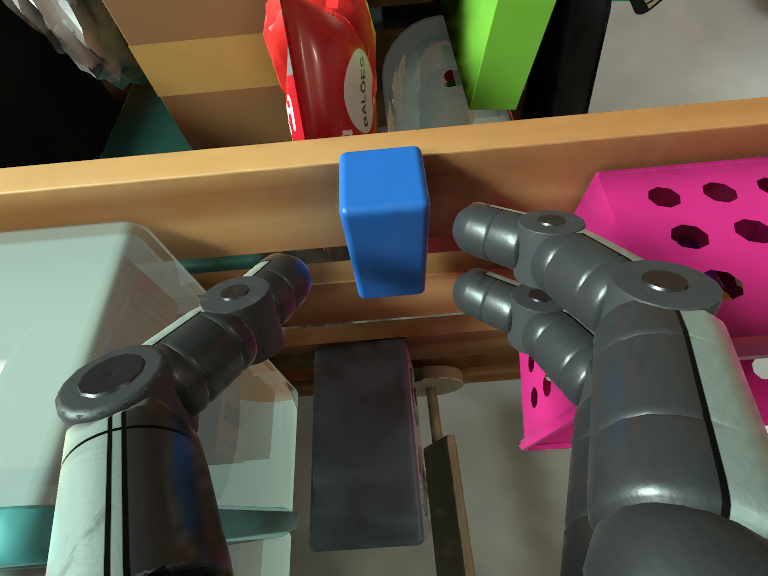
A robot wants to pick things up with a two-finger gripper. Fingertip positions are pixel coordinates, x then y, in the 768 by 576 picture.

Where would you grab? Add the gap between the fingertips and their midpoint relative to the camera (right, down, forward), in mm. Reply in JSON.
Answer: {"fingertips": [[322, 219], [448, 209]], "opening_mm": 52, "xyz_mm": [1, -30, 160]}

